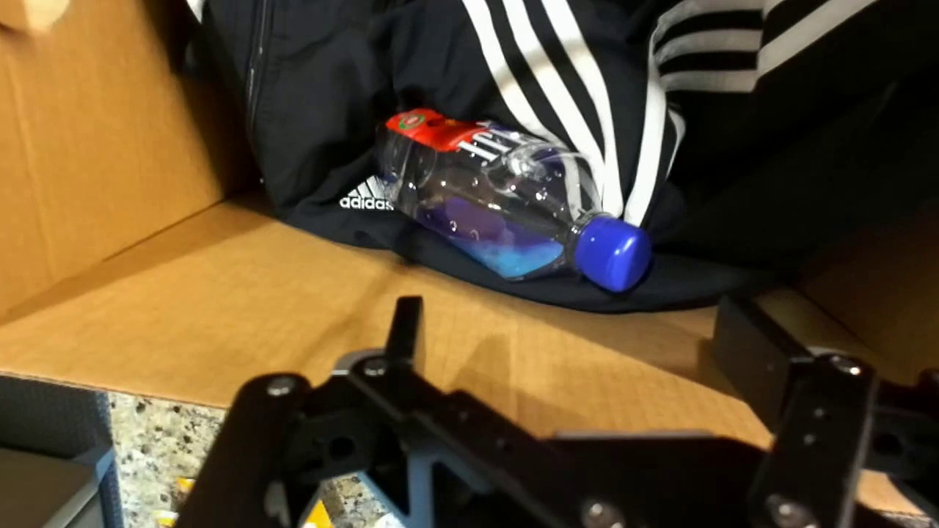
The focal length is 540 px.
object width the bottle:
0.070 m
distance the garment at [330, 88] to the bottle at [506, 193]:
0.112 m
